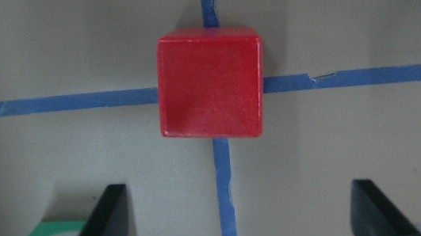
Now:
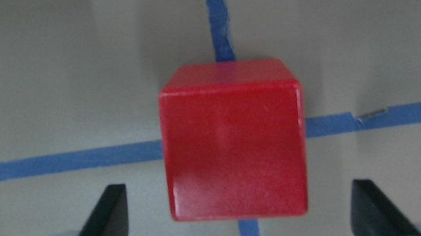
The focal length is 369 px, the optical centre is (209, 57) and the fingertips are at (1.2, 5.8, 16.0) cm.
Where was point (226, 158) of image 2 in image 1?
[203, 90]
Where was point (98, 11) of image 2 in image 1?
out of view
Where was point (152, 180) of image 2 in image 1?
[148, 120]
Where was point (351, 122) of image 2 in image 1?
[307, 81]
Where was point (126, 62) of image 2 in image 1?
[133, 23]
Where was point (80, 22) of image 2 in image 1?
out of view
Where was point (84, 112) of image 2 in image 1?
[97, 62]
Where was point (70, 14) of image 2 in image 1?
out of view
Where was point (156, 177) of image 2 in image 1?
[151, 118]
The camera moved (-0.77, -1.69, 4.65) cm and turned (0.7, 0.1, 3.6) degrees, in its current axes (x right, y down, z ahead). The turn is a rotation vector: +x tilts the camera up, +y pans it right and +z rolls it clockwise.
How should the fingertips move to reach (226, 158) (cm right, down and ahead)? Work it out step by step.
Same point in image 1: (203, 90)
Lens distortion: small
Without the rotation = (203, 90) rotated by (-0.7, -0.1, -3.6) degrees = (205, 95)
Parallax in y = 95 - 158 = -63 px
Pixels from centre = 95 - 57 = 38 px
Depth = (focal length * move down - pixels from centre * move ahead) / parallax = (369 * (-1.69) - 38 * 4.65) / (-63) = (-623.61 - 176.7) / (-63) = -800.31 / (-63) = 12.7 cm
Right of the camera = (x - centre x) * depth / focal length = (226 - 209) * 12.7 / 369 = 0.6 cm
Down from the camera = (y - centre y) * depth / focal length = (158 - 57) * 12.7 / 369 = 3.5 cm
From the fingertips = (right, down, depth) - fingertips = (0.6, 3.5, 12.7) - (1.2, 5.8, 16.0) = (-0.6, -2.3, -3.3) cm
Would the fingertips close on that exact spot? no
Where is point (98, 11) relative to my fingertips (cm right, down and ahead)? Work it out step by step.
Same point in image 1: out of view, so can't triangulate
Estimated depth ≈ 17.2 cm
Right of the camera = (x - centre x) * depth / focal length = (98 - 209) * 17.2 / 369 = -5.2 cm
Down from the camera = (y - centre y) * depth / focal length = (11 - 57) * 17.2 / 369 = -2.1 cm
From the fingertips = (right, down, depth) - fingertips = (-5.2, -2.1, 17.2) - (1.2, 5.8, 16.0) = (-6.4, -7.9, 1.2) cm
Would the fingertips close on that exact spot? no
